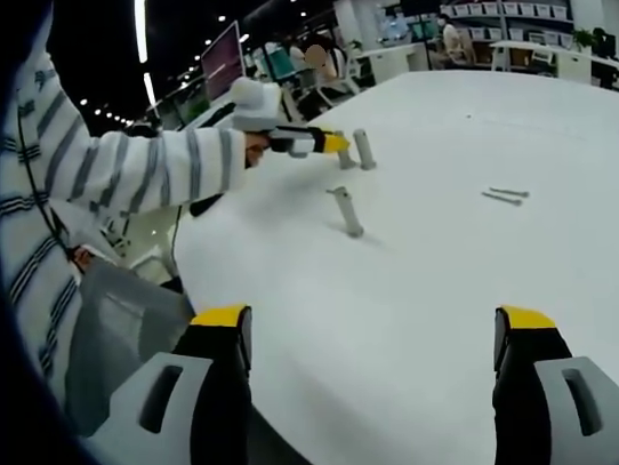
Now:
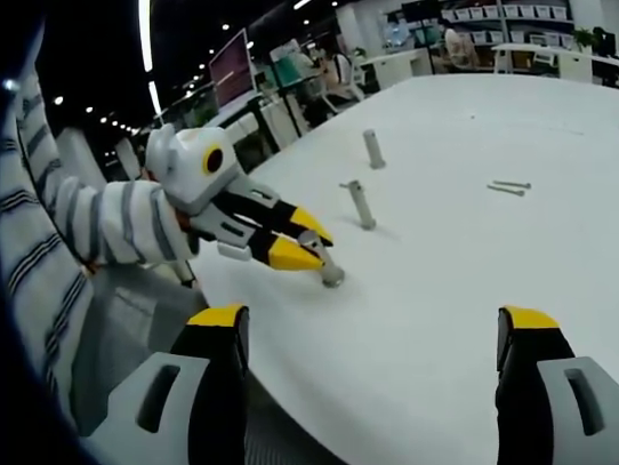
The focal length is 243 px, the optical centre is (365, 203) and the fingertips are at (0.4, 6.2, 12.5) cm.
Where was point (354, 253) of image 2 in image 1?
[341, 260]
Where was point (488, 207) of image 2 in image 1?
[483, 215]
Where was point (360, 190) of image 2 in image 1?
[346, 197]
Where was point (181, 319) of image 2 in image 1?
[168, 322]
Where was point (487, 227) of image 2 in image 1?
[480, 239]
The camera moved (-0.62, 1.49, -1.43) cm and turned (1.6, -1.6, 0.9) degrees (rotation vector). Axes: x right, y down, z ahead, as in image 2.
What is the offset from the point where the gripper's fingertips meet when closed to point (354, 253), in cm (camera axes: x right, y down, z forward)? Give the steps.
In image 1: (341, 260)
Lens distortion: too large to triangulate
Estimated depth ≈ 26.9 cm
Right of the camera = (x - centre x) · depth / focal length = (354 - 365) · 26.9 / 243 = -1.2 cm
Down from the camera = (y - centre y) · depth / focal length = (253 - 203) · 26.9 / 243 = 5.5 cm
From the fingertips = (right, down, depth) - fingertips = (-1.2, 5.5, 26.9) - (0.4, 6.2, 12.5) = (-1.6, -0.7, 14.4) cm
If I closed now, would that point be between the fingertips? no
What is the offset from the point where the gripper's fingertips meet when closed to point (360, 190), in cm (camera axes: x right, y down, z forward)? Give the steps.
In image 1: (346, 197)
Lens distortion: small
Without the rotation = (346, 197) rotated by (-1.6, 1.6, -0.9) degrees = (353, 204)
Parallax in y = 204 - 190 = 14 px
Pixels from centre = 204 - 203 = 1 px
Depth = (focal length · move down - pixels from centre · move ahead) / parallax = (243 · 1.49 - 1 · (-1.43)) / 14 = (362.07 - (-1.43)) / 14 = 363.5 / 14 = 26.0 cm
Right of the camera = (x - centre x) · depth / focal length = (360 - 365) · 26.0 / 243 = -0.5 cm
Down from the camera = (y - centre y) · depth / focal length = (190 - 203) · 26.0 / 243 = -1.4 cm
From the fingertips = (right, down, depth) - fingertips = (-0.5, -1.4, 26.0) - (0.4, 6.2, 12.5) = (-0.9, -7.6, 13.5) cm
If I closed now, would that point be between the fingertips? no
